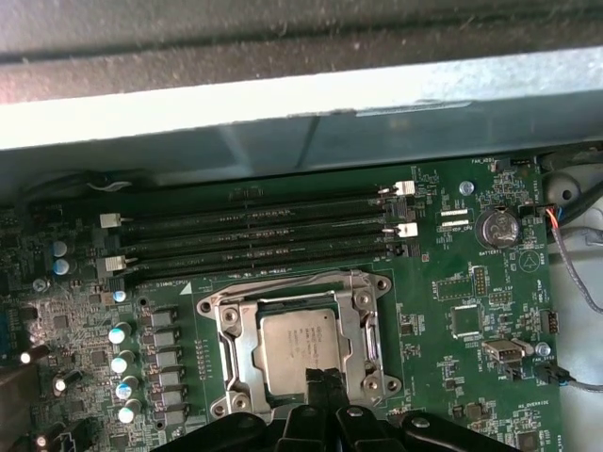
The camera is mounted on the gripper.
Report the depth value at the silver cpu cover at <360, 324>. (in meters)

about 0.196 meters

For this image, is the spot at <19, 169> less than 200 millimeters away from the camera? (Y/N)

Y

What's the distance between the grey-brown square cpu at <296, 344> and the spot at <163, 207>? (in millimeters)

about 98 millimeters

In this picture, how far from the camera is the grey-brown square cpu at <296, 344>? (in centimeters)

about 19.1 centimeters

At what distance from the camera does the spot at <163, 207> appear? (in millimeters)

about 192 millimeters

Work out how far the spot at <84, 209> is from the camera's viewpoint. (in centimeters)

about 19.0 centimeters

